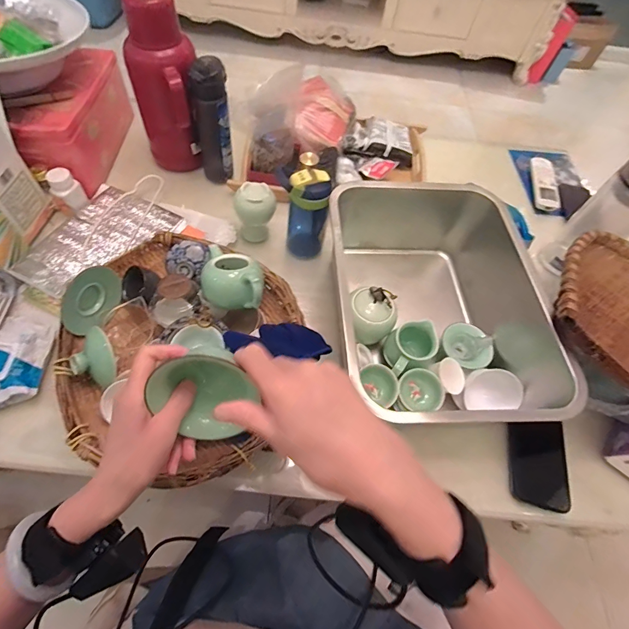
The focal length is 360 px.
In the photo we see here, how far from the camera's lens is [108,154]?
2.460 ft

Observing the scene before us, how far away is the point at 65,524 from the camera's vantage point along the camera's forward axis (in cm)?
28.6

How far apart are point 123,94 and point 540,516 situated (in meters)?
1.108

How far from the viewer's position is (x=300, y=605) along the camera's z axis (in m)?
0.459

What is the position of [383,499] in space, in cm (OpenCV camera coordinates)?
(4.0, 10.9, 22.1)

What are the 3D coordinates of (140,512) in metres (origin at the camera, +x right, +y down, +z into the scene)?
(-0.423, 0.478, 0.869)

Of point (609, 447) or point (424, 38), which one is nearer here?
point (609, 447)

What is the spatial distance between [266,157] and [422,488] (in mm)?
667

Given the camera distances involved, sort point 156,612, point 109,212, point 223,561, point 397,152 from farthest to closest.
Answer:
point 397,152
point 109,212
point 223,561
point 156,612

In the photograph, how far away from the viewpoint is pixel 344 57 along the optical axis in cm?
209.2

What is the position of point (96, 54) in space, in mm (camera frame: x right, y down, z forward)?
(-460, -549, 728)

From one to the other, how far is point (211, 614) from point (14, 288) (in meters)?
0.561

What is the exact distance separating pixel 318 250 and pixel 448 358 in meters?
0.312

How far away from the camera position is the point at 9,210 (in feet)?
1.898

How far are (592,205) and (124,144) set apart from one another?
0.980 m

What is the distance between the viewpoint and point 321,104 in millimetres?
791

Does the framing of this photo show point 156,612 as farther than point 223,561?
No

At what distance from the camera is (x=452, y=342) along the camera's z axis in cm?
61.4

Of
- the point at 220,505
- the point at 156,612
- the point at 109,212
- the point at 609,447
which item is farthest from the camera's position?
the point at 220,505

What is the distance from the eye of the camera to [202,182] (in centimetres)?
77.8

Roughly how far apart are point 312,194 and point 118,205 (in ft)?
1.277

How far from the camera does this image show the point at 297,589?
0.470 meters

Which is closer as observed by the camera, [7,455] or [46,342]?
[7,455]
